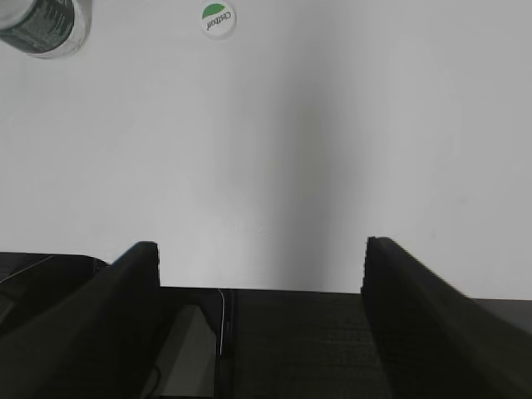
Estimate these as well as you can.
Per the wrist feed, pointing the jaws at the bottle needs a move up.
To line the gripper up with the bottle, it needs to move 14.4 centimeters to the left.
In the pointing direction, the distance still to close between the jaws and the bottle is 19.9 centimeters.
